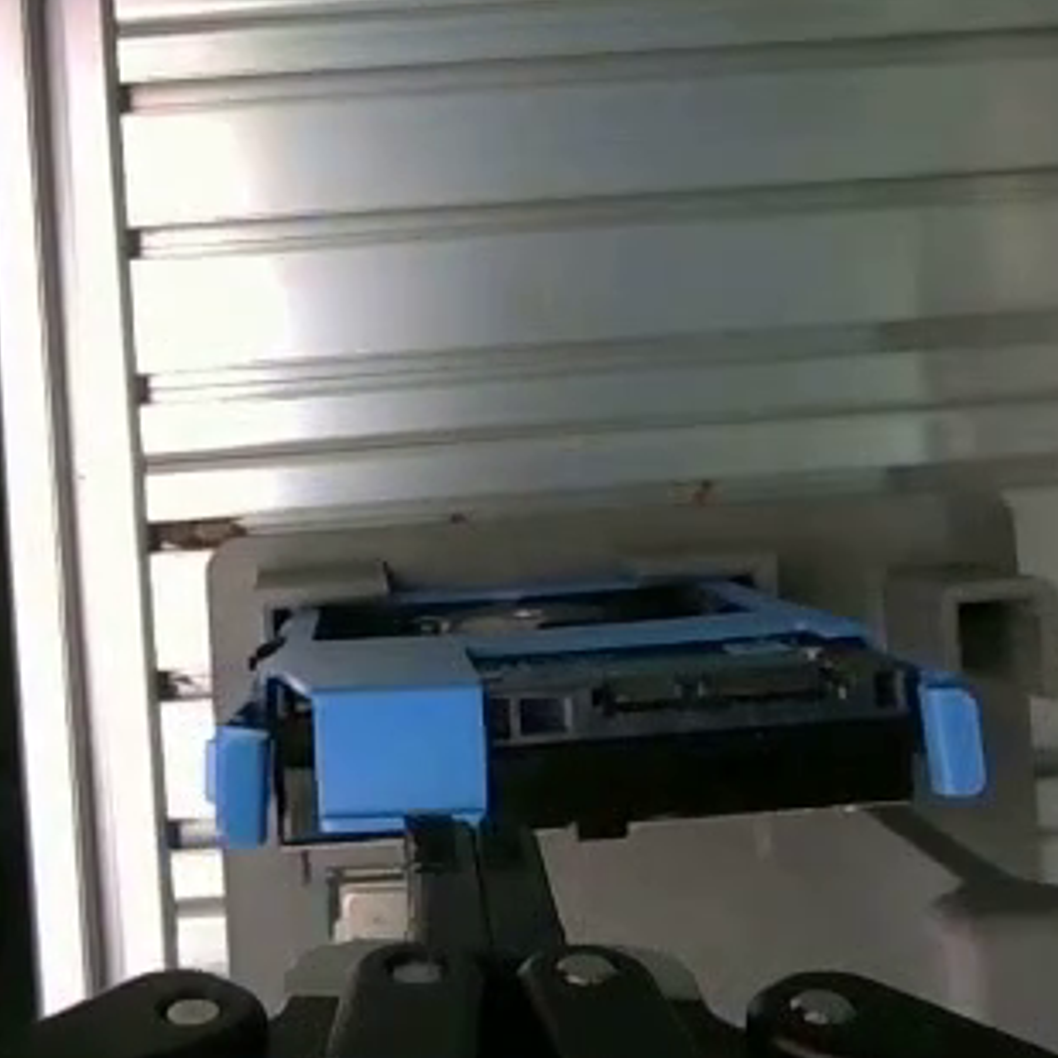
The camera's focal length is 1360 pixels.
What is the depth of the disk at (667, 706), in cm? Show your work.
True size ≈ 11.3 cm
Endpoints: (223, 724), (969, 695)
Apparent size = √((969 - 223)² + (724 - 695)²) = 747 px
Depth = focal length · true size / apparent size = 1360 · 11.3 / 747 = 20.6 cm
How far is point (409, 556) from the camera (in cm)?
35.9
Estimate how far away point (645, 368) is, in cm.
37.0
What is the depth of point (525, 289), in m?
0.370
